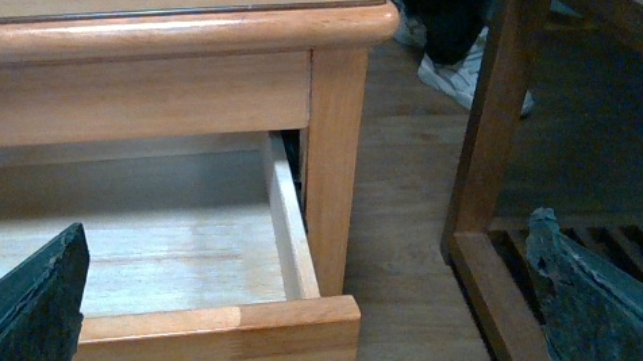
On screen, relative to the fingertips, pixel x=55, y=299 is lower.
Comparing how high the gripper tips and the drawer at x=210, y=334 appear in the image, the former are higher.
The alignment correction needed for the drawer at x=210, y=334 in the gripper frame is 2.8 centimeters left and 12.9 centimeters down.
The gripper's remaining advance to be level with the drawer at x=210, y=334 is 7.9 centimeters.
